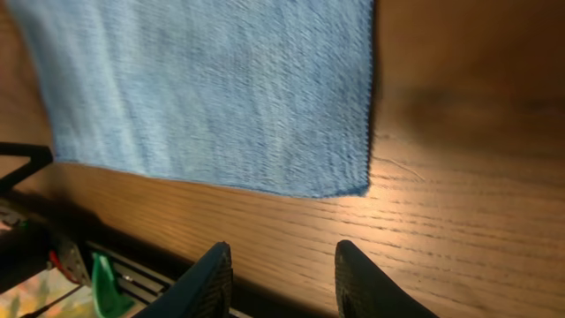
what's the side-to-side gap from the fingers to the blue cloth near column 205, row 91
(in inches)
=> Left: 1.8 in
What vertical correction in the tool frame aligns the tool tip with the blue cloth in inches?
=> Up: 1.4 in
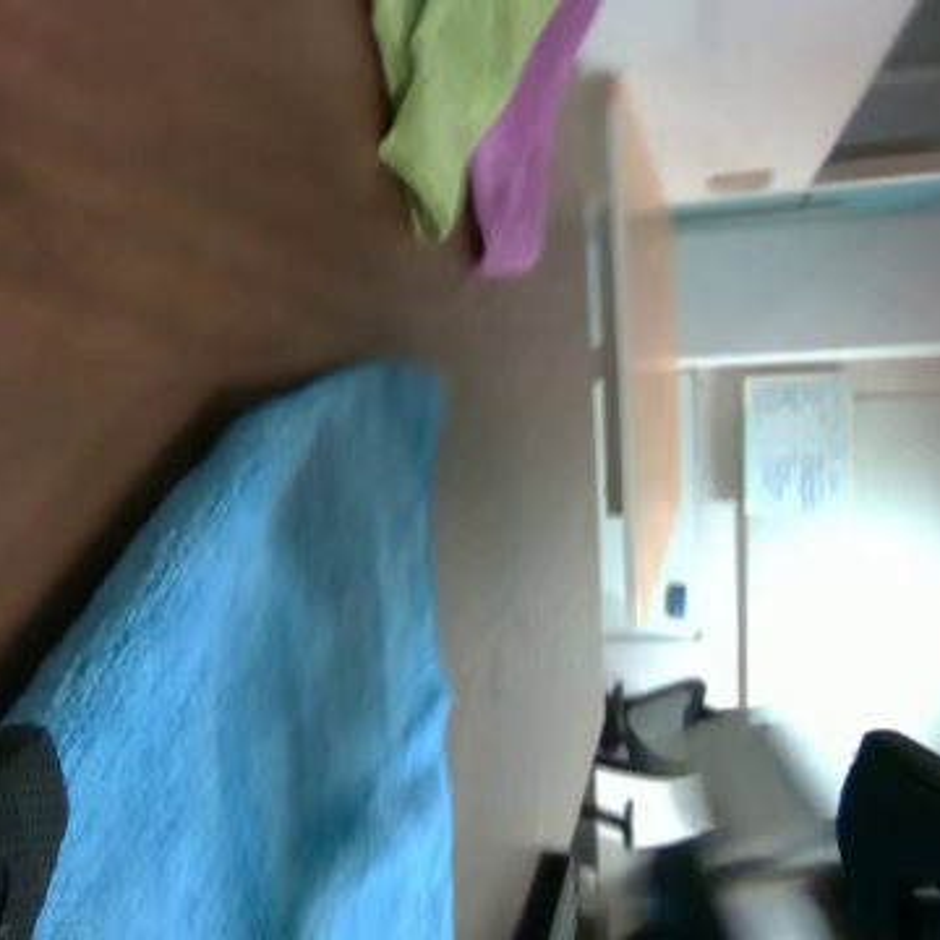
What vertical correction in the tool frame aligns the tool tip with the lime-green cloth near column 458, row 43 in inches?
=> Up: 3.1 in
